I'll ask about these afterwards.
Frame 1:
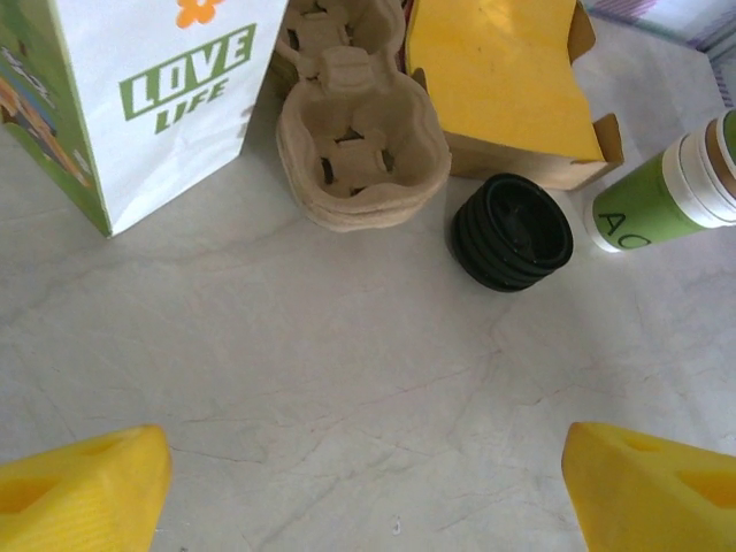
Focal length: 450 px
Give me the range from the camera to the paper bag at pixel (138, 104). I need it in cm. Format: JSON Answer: {"answer_cm": 19.7}
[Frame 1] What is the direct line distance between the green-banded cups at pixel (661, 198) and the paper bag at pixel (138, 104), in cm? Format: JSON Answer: {"answer_cm": 39.8}
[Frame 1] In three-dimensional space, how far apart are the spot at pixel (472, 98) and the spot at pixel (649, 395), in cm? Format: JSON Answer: {"answer_cm": 32.8}
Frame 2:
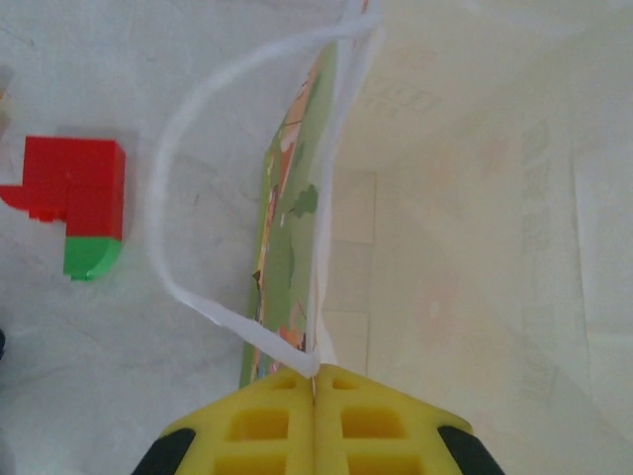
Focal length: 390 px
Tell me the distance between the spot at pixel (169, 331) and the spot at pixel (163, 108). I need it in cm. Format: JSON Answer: {"answer_cm": 19.7}
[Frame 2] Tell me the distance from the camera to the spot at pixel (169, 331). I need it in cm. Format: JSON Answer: {"answer_cm": 32.5}
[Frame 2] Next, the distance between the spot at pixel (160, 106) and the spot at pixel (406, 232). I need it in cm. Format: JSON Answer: {"answer_cm": 24.5}
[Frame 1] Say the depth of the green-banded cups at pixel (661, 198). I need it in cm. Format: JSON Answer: {"answer_cm": 38.0}
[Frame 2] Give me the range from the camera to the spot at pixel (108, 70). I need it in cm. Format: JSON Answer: {"answer_cm": 34.3}
